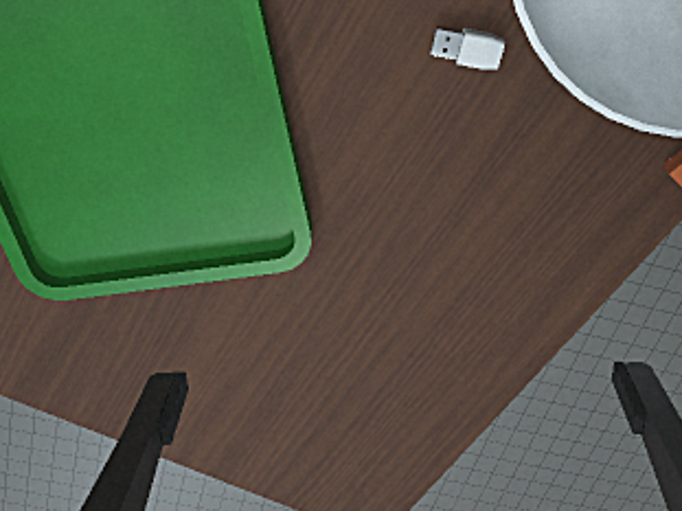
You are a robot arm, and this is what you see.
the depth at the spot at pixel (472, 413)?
I'd say 475 millimetres.
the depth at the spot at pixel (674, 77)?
I'd say 331 millimetres.
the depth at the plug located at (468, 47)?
I'd say 343 millimetres.
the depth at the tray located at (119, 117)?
I'd say 373 millimetres.
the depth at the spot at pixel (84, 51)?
I'd say 356 millimetres.
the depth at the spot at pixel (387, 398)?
I'd say 470 millimetres.
